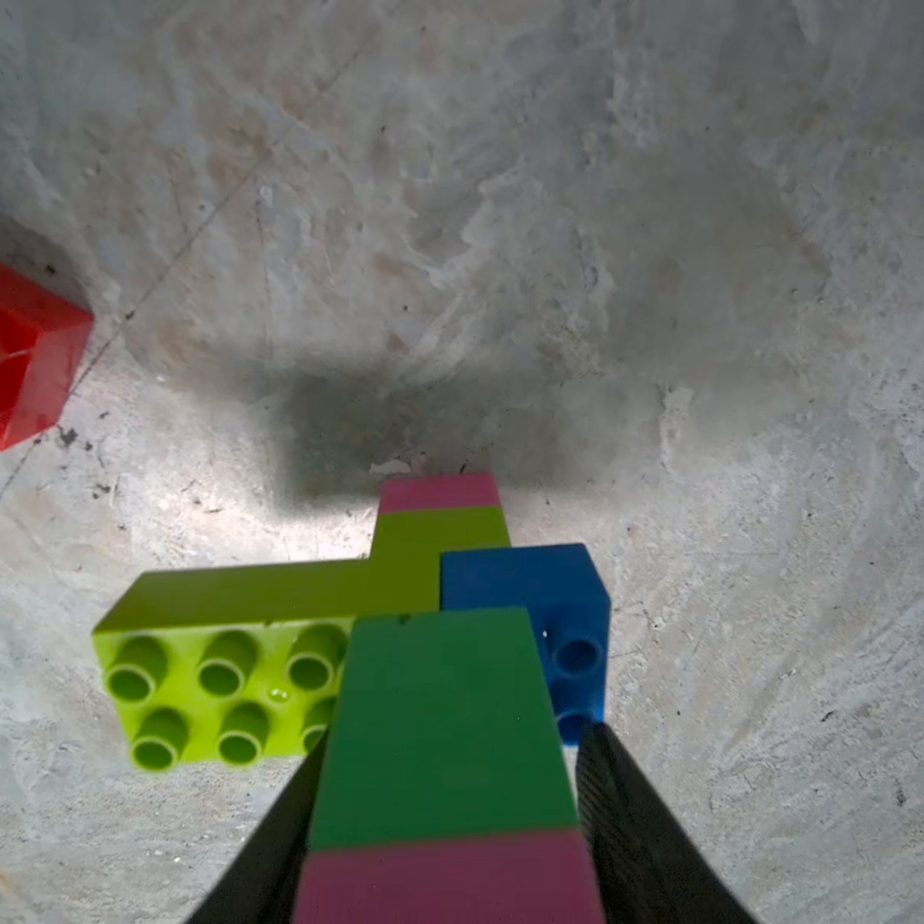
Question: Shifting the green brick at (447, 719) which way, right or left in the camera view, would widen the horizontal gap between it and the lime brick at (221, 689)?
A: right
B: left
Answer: A

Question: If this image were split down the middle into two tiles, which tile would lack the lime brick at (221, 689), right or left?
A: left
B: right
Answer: B

